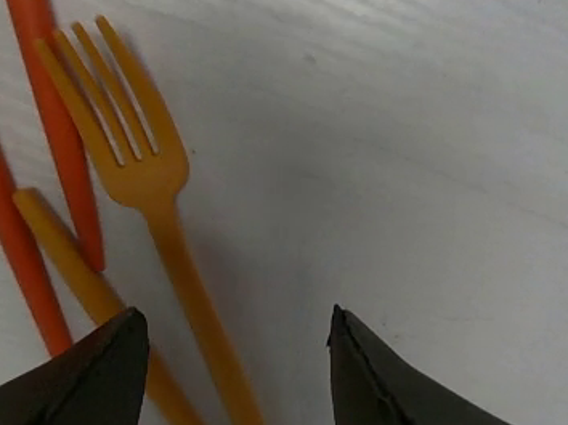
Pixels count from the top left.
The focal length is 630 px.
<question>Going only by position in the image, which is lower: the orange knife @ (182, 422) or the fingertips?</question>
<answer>the orange knife @ (182, 422)</answer>
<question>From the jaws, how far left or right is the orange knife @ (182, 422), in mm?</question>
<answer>19 left</answer>
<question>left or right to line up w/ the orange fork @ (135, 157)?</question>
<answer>left</answer>
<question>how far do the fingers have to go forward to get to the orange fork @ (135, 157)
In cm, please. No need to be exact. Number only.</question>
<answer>4</answer>
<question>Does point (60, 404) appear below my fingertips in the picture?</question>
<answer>yes</answer>
